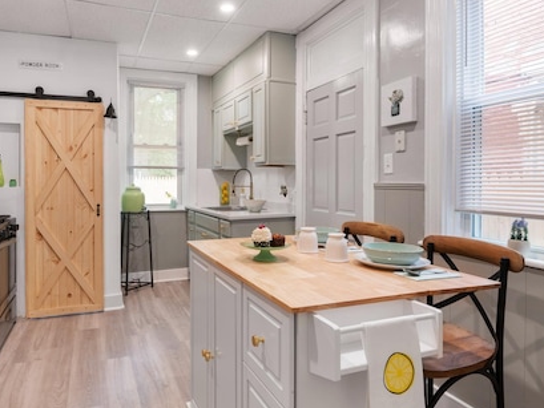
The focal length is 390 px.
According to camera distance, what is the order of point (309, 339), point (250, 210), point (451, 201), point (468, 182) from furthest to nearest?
point (250, 210) > point (451, 201) > point (468, 182) > point (309, 339)

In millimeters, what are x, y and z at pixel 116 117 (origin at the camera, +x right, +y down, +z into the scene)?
(-1363, -755, 3281)

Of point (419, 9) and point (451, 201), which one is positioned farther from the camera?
point (419, 9)

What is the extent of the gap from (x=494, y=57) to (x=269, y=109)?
2304 mm

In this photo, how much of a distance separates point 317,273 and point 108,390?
5.00 ft

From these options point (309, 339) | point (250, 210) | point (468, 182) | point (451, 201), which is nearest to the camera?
point (309, 339)

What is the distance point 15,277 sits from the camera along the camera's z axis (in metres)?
2.97

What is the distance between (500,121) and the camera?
3.46ft

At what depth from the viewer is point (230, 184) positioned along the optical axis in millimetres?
4687

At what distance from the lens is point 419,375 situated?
1.06 m

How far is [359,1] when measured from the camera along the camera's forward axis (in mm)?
2456

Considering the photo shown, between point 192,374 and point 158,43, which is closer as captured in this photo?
point 192,374

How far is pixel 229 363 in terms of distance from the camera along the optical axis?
1370mm

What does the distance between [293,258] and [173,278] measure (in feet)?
10.5

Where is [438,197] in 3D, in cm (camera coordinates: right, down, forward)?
(65, -3, 160)

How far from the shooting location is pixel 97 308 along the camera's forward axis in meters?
3.32

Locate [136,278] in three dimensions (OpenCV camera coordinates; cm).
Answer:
(-153, 83, 430)

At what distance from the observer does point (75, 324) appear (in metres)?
3.01

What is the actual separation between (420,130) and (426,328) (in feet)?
3.91

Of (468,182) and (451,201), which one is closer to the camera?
(468,182)

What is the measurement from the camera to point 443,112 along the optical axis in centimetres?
127

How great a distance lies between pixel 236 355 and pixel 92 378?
54.5 inches

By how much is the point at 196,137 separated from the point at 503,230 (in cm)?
369
